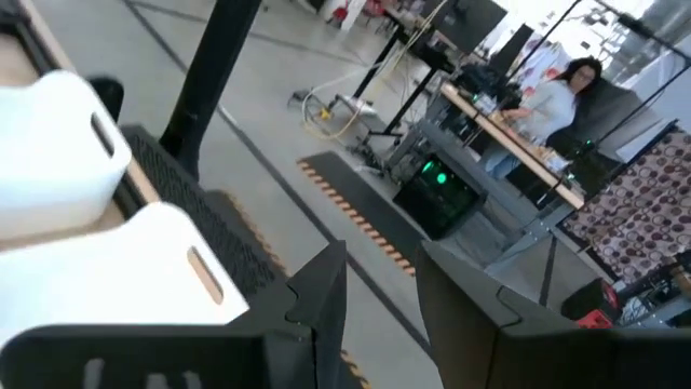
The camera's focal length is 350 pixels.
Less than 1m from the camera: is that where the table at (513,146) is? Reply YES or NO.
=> NO
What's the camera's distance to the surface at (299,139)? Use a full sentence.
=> Seen from the camera, the surface at (299,139) lies at a depth of 2.57m.
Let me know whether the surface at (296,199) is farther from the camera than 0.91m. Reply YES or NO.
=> YES
